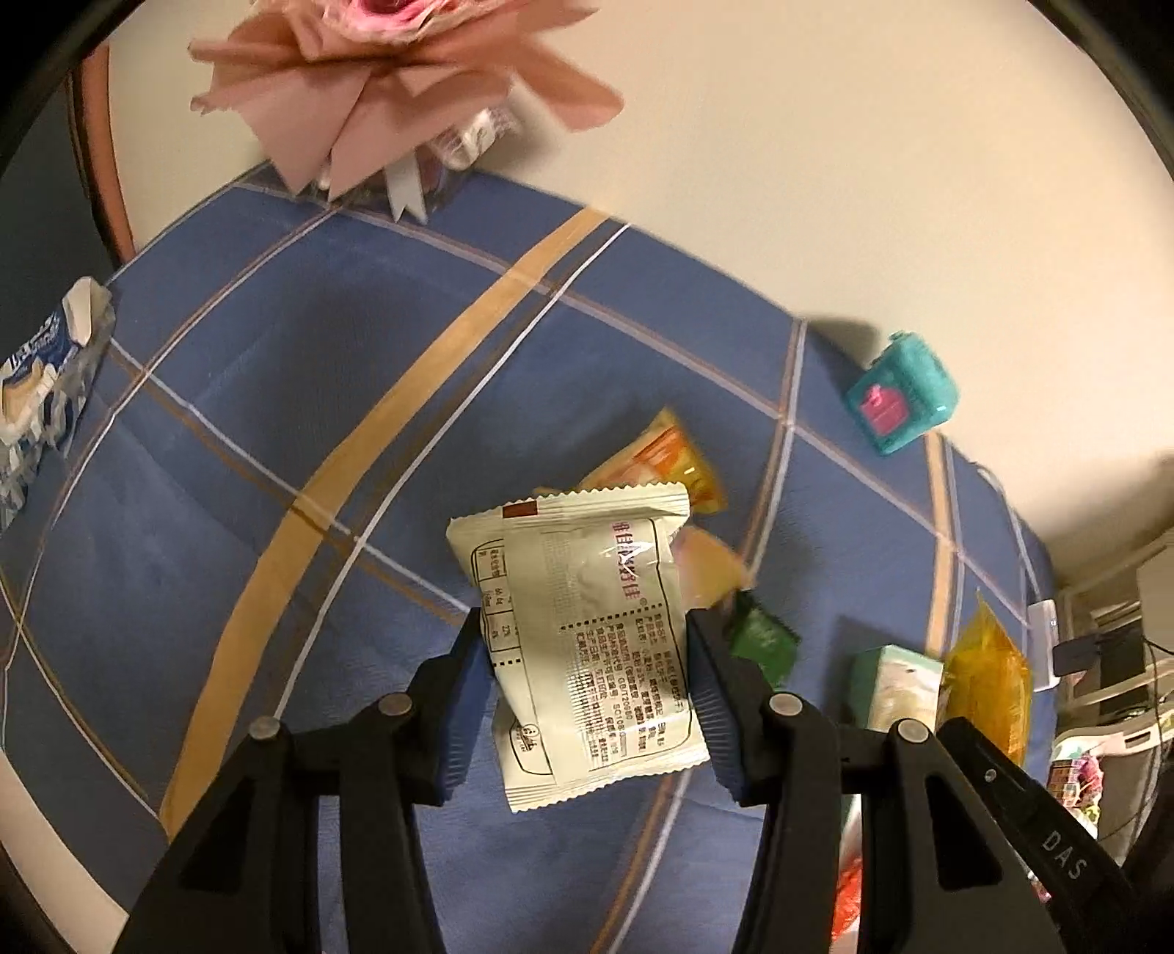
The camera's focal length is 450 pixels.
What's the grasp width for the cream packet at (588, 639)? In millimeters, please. 48 millimeters or so.
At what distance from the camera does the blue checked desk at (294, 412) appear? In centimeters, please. Somewhere near 22.1 centimeters.
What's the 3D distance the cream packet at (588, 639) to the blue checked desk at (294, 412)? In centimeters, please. Looks like 22.5 centimeters.
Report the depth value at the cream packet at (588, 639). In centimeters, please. Estimated at 10.3 centimeters.
